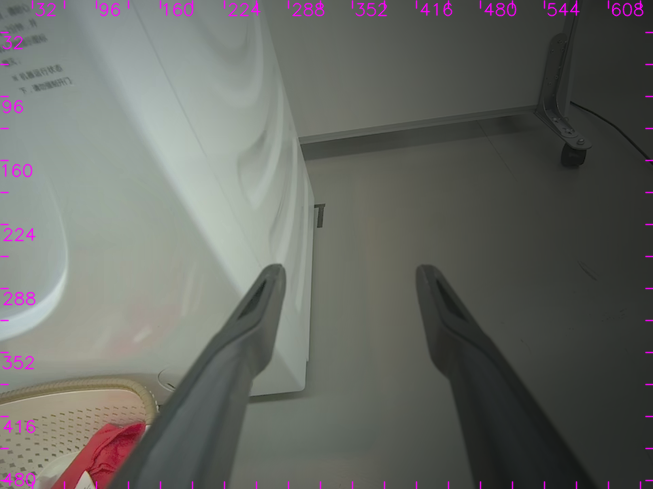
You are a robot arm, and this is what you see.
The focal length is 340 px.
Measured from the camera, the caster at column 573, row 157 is 62.6 cm away.
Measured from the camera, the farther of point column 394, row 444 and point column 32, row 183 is point column 394, row 444.
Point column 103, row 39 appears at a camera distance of 14.0 cm.
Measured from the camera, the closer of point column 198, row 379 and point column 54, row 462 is point column 198, row 379.
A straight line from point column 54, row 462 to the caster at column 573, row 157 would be 94.6 cm long.
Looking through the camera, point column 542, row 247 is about 51.8 cm away.
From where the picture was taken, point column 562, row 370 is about 38.3 cm away.
